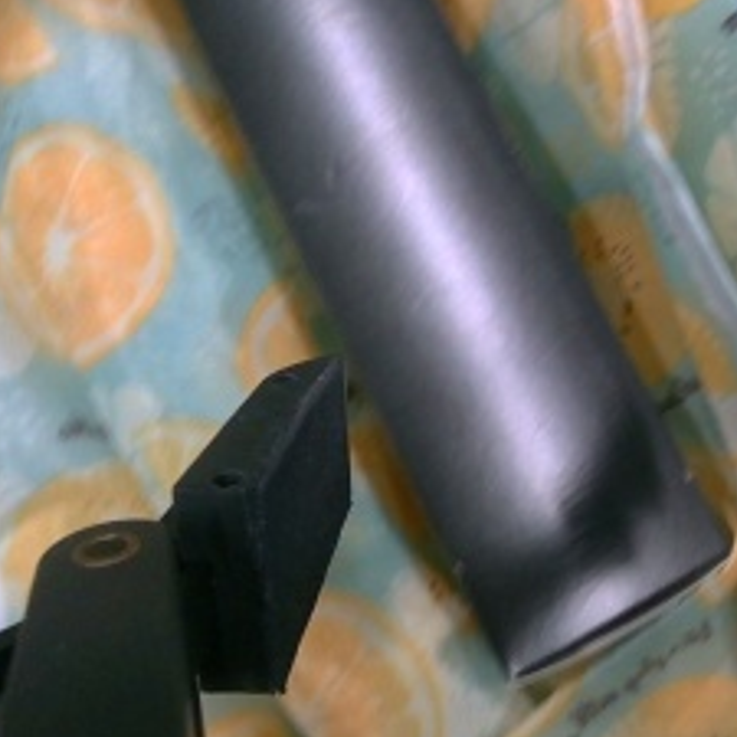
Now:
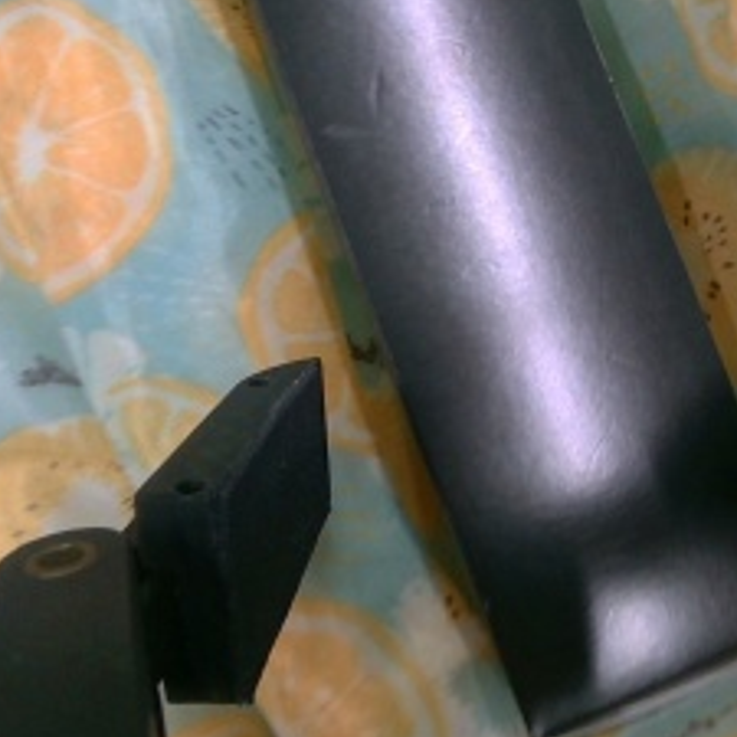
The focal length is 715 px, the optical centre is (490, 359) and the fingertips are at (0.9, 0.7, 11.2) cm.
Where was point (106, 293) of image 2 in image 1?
[126, 355]
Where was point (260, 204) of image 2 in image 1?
[247, 272]
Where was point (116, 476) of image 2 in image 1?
[141, 508]
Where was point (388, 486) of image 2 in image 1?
[373, 497]
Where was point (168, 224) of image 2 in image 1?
[174, 293]
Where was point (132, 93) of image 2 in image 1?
[138, 194]
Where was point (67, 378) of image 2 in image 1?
[96, 430]
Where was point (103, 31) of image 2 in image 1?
[111, 148]
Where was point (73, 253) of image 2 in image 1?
[97, 325]
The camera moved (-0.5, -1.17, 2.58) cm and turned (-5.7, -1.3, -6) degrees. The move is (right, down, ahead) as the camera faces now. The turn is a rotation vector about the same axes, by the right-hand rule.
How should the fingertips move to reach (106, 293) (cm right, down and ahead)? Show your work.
Same point in image 1: (126, 355)
Lens distortion: small
Corrected for the turn = (126, 355) rotated by (5.7, 1.3, 6) degrees = (149, 247)
Disparity in y = 247 − 293 = -46 px
Pixels from centre = 247 − 359 = -112 px
Depth = (focal length × move down − pixels from centre × move ahead) / disparity = (715 × (-1.17) − (-112) × 2.58) / (-46) = (-836.55 − (-288.96)) / (-46) = -547.59 / (-46) = 11.9 cm
Right of the camera = (x − centre x) × depth / focal length = (106 − 490) × 11.9 / 715 = -6.4 cm
Down from the camera = (y − centre y) × depth / focal length = (293 − 359) × 11.9 / 715 = -1.1 cm
Offset = (right, down, depth) − fingertips = (-6.4, -1.1, 11.9) − (0.9, 0.7, 11.2) = (-7.3, -1.8, 0.7) cm
Between the fingers? no
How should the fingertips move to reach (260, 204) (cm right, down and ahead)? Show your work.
Same point in image 1: (247, 272)
Lens distortion: small
Corrected for the turn = (247, 272) rotated by (5.7, 1.3, 6) degrees = (275, 175)
Disparity in y = 175 − 204 = -29 px
Pixels from centre = 175 − 359 = -184 px
Depth = (focal length × move down − pixels from centre × move ahead) / disparity = (715 × (-1.17) − (-184) × 2.58) / (-29) = (-836.55 − (-474.72)) / (-29) = -361.83 / (-29) = 12.5 cm
Right of the camera = (x − centre x) × depth / focal length = (260 − 490) × 12.5 / 715 = -4.0 cm
Down from the camera = (y − centre y) × depth / focal length = (204 − 359) × 12.5 / 715 = -2.7 cm
Offset = (right, down, depth) − fingertips = (-4.0, -2.7, 12.5) − (0.9, 0.7, 11.2) = (-4.9, -3.4, 1.3) cm
Between the fingers? no
